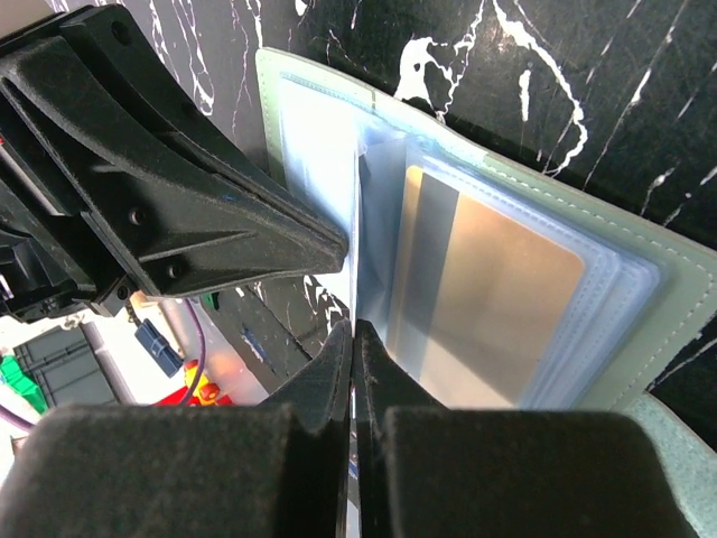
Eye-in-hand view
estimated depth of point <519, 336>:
12.0 cm
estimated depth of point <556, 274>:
10.2 cm
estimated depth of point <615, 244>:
9.4 cm
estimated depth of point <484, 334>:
13.0 cm
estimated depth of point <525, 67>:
9.9 cm
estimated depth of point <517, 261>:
10.9 cm
